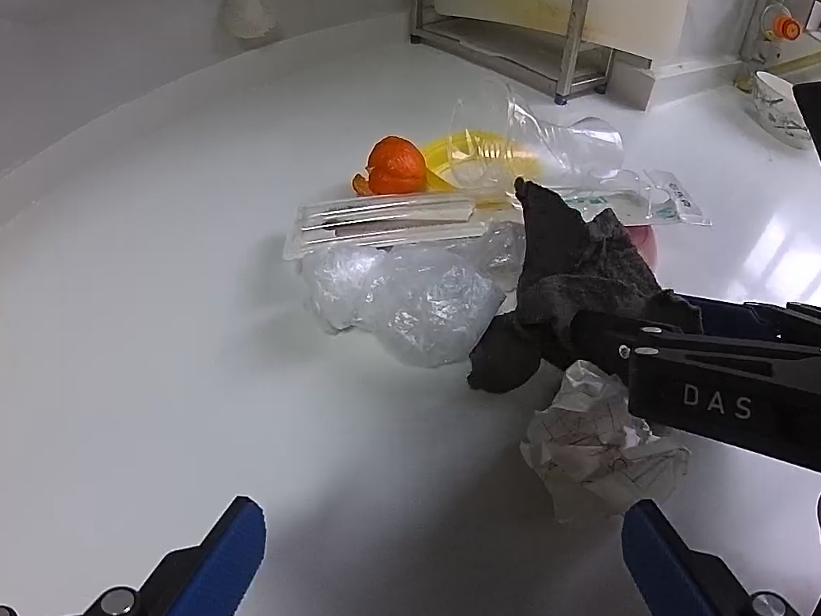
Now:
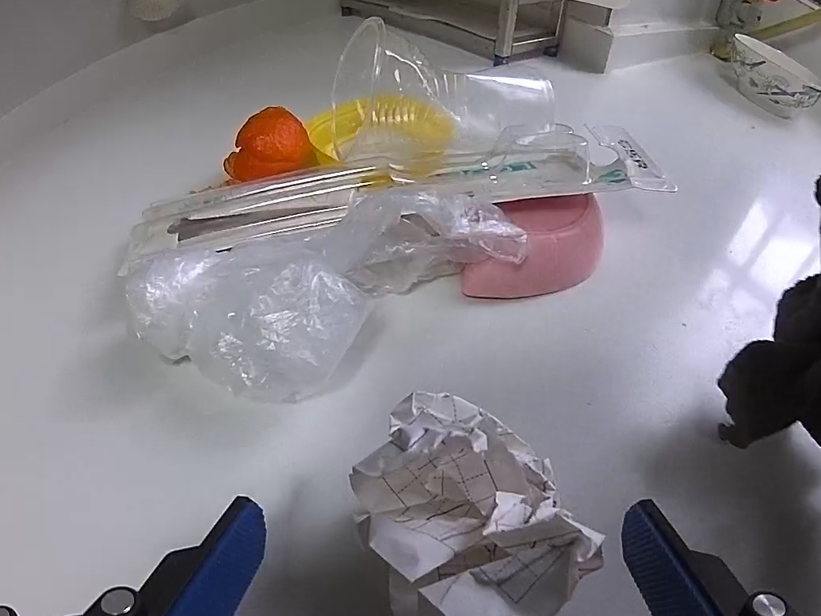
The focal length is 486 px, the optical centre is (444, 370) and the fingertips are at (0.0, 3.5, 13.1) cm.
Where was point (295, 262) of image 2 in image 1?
[456, 264]
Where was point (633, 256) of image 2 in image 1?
[679, 276]
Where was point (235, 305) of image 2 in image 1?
[412, 291]
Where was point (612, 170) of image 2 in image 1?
[665, 207]
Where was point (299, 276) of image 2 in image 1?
[461, 274]
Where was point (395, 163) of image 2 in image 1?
[509, 192]
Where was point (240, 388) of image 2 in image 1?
[407, 355]
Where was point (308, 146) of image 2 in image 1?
[425, 169]
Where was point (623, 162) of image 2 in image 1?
[673, 201]
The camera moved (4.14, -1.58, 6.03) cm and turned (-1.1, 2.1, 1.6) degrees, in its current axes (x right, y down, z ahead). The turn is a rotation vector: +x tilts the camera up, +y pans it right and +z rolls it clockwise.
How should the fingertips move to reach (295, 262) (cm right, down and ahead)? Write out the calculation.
In image 1: (456, 264)
Lens distortion: small
Corrected for the turn = (456, 264) rotated by (1.1, -2.1, -1.6) degrees = (435, 254)
Disparity in x = 435 - 295 = 140 px
Pixels from centre = 435 - 444 = -9 px
Depth = (focal length * move right - pixels from centre * move ahead) / disparity = (486 * 4.14 - (-9) * 6.03) / 140 = (2012.04 - (-54.27)) / 140 = 2066.31 / 140 = 14.8 cm
Right of the camera ~ -4.8 cm
Down from the camera ~ -3.4 cm
From the fingertips = (right, down, depth) - fingertips = (-4.8, -3.4, 14.8) - (0.0, 3.5, 13.1) = (-4.8, -6.9, 1.7) cm
Between the fingers? no
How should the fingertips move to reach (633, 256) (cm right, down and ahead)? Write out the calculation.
In image 1: (679, 276)
Lens distortion: too large to triangulate
Depth by eye ~ 21.2 cm
Right of the camera ~ 8.9 cm
Down from the camera ~ -5.4 cm
From the fingertips = (right, down, depth) - fingertips = (8.9, -5.4, 21.2) - (0.0, 3.5, 13.1) = (8.9, -8.9, 8.1) cm
Between the fingers? no
